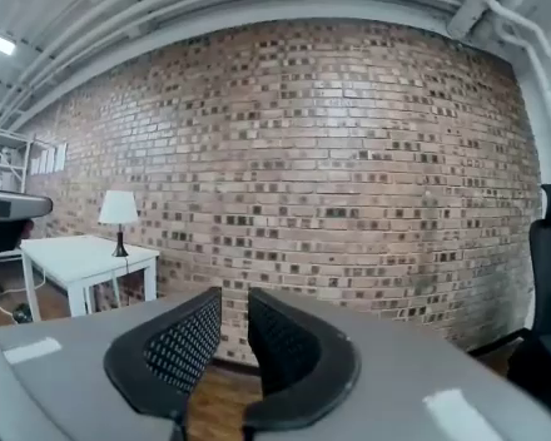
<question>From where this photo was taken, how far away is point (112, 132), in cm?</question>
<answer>approx. 104.8 centimetres</answer>
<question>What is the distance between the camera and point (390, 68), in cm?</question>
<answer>approx. 90.8 centimetres</answer>
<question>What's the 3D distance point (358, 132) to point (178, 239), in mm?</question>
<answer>approx. 1214 millimetres</answer>
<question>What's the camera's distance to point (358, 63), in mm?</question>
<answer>approx. 919 millimetres</answer>
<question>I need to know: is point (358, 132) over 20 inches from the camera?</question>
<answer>yep</answer>
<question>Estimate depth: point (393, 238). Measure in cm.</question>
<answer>approx. 97.5 centimetres</answer>
